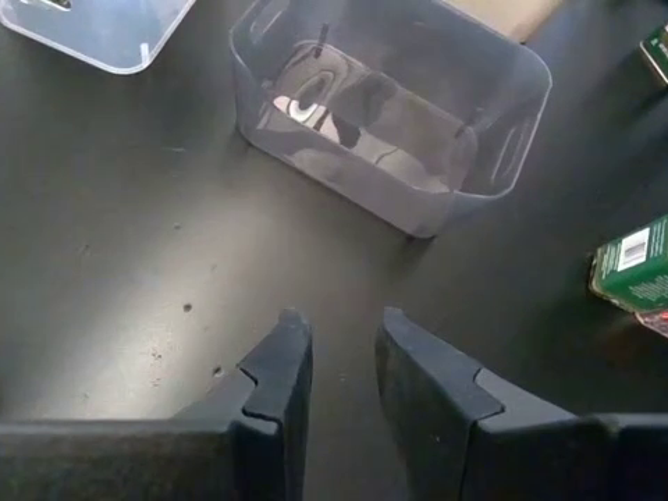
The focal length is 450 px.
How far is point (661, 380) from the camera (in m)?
0.353
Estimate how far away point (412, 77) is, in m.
0.376
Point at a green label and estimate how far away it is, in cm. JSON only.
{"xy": [639, 277], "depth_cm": 32.4}
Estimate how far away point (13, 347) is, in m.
0.280
